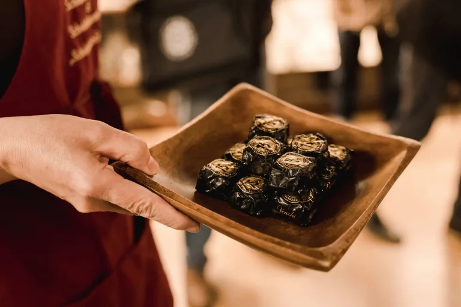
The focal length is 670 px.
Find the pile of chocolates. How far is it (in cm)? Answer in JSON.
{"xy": [276, 171], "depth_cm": 49.8}
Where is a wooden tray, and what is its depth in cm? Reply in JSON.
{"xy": [272, 230], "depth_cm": 47.1}
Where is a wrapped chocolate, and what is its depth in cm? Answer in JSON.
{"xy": [295, 206], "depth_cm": 47.8}
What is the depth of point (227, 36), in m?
0.739
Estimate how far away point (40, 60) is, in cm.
45.7
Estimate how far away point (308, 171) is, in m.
0.497
